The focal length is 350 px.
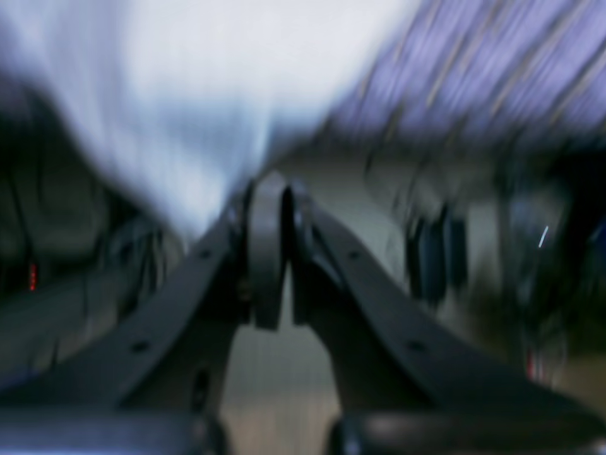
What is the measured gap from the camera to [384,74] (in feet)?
0.543

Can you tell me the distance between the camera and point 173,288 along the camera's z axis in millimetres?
71

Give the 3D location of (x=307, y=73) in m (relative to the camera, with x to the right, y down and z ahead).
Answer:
(0.002, -0.070, 0.158)

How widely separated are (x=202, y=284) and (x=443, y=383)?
0.157ft

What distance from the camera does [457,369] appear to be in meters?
0.054

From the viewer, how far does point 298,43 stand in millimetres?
155

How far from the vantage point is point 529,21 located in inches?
7.09

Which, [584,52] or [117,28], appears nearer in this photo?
[117,28]

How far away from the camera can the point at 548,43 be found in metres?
0.184

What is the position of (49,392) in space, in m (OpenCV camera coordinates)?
(-0.035, 0.023, 0.046)

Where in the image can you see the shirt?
(180,95)

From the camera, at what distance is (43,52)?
0.136 m

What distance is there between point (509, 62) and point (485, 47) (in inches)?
0.60

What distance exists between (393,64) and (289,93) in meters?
0.052

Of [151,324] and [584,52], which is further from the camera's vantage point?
[584,52]

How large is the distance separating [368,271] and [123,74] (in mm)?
136

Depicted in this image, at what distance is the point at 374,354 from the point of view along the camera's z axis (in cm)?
6.4
